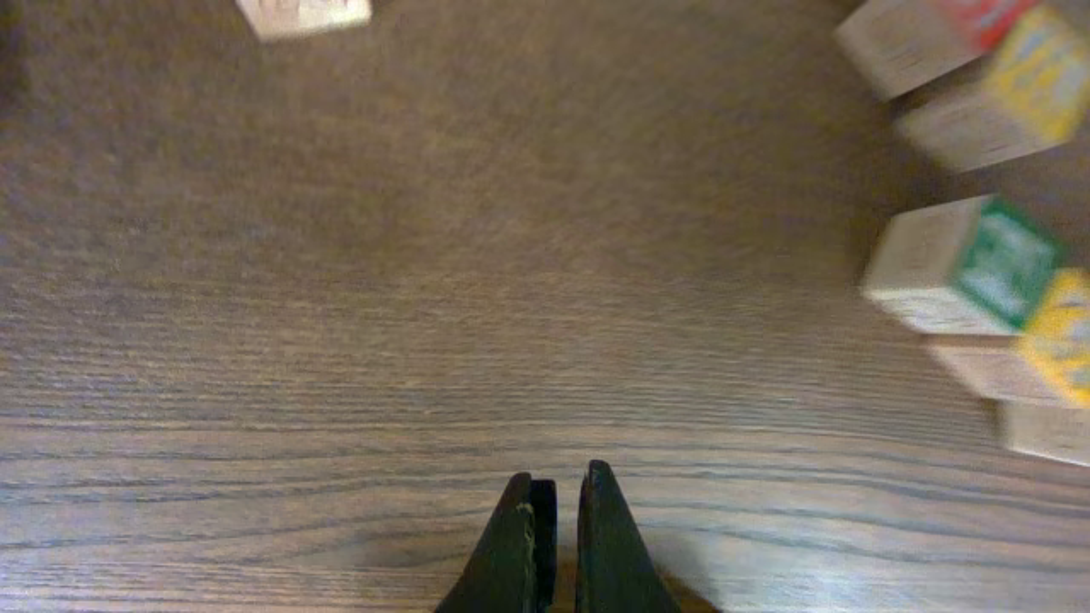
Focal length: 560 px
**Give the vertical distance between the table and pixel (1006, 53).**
It's 0.032 m up.

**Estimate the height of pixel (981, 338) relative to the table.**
It's 0.022 m up.

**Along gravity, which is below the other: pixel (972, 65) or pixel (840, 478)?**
Pixel (840, 478) is lower.

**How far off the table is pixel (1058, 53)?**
Its height is 0.033 m.

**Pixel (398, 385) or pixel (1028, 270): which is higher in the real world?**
Pixel (1028, 270) is higher.

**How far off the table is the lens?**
It's 0.157 m up.

